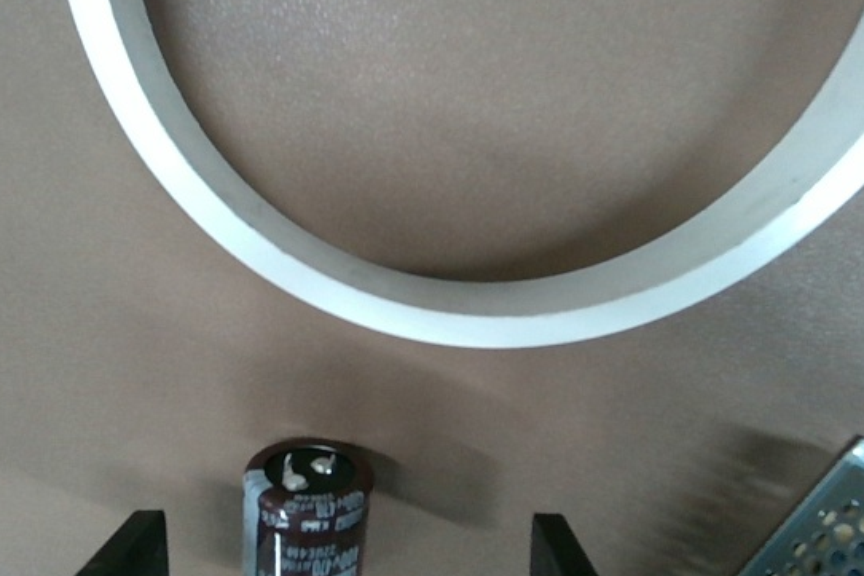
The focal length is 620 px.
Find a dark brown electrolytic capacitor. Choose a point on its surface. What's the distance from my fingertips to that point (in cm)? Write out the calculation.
Where the fingertips would meet: pixel (349, 546), depth: about 16.4 cm
Dark brown electrolytic capacitor: pixel (305, 551), depth: about 13.7 cm
Ahead = object depth - fingertip depth = 13.7 - 16.4 = -2.7 cm
Right of the fingertips: about -0.8 cm
Down from the fingertips: about -0.9 cm
Total distance = sqrt(ahead^2 + right^2 + down^2) = sqrt((-2.7)^2 + (-0.8)^2 + (-0.9)^2) = 3.0 cm
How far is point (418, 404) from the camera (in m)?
0.15
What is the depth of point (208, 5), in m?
0.13
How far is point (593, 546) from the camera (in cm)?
16.4
